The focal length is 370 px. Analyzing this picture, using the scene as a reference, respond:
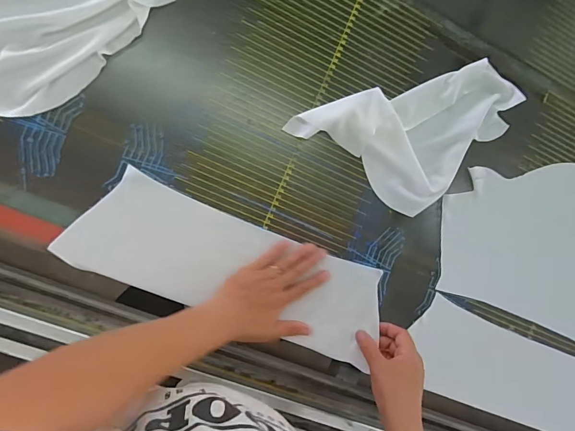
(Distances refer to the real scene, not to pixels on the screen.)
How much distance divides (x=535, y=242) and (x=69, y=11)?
114.1cm

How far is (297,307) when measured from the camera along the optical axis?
1.743ft

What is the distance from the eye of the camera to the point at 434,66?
57.4 cm

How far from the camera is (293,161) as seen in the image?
53.7 cm

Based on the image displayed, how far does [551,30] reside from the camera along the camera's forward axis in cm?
61.3

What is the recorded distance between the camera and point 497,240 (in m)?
1.15

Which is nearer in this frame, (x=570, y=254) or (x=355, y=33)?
(x=355, y=33)

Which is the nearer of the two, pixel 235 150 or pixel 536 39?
pixel 235 150

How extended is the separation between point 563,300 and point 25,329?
1092mm

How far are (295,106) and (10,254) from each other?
0.52 m

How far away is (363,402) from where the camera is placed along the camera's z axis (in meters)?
0.57

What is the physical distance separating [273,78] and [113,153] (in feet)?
0.81

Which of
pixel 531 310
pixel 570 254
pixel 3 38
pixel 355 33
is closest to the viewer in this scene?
pixel 3 38

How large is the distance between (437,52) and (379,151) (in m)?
0.19

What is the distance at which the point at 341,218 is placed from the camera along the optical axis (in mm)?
558

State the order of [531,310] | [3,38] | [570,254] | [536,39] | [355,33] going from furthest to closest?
[531,310]
[570,254]
[536,39]
[355,33]
[3,38]

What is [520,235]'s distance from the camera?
41.60 inches

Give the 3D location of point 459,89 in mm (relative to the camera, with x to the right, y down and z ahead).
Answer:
(271, -199, 578)

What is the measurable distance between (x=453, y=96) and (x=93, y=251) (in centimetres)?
58.0

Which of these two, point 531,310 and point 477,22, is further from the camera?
point 531,310

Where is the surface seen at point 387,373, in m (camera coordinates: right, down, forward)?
(0.132, 0.210, 0.487)

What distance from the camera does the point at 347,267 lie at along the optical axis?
0.56 meters

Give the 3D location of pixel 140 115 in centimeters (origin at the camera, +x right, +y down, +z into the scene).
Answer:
(-20.0, -13.6, 49.9)
